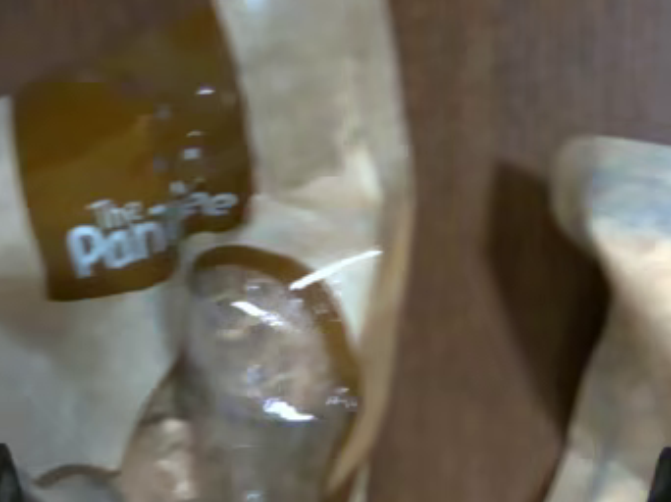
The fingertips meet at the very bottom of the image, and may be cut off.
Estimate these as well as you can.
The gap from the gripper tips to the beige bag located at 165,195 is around 0.10 metres.
